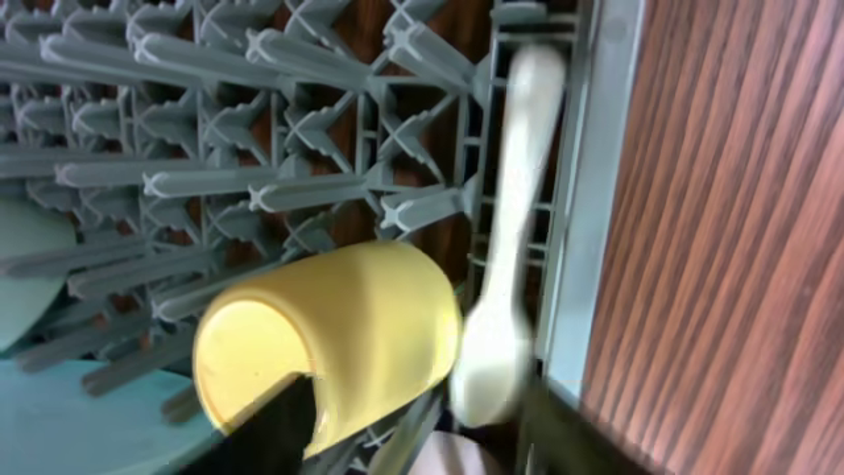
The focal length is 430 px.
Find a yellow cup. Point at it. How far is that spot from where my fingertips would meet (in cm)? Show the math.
Where the fingertips would meet: at (416, 393), depth ≈ 9.5 cm
Yellow cup: at (358, 331), depth ≈ 13.1 cm
Forward = object depth − fingertip depth = 13.1 − 9.5 = 3.6 cm
Right of the fingertips ≈ -1.8 cm
Down from the fingertips ≈ -0.6 cm
Straight-line distance = √(forward² + right² + down²) = √(3.6² + (-1.8)² + (-0.6)²) = 4.1 cm
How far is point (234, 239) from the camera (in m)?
0.26
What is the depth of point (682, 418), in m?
0.21
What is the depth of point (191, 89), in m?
0.27
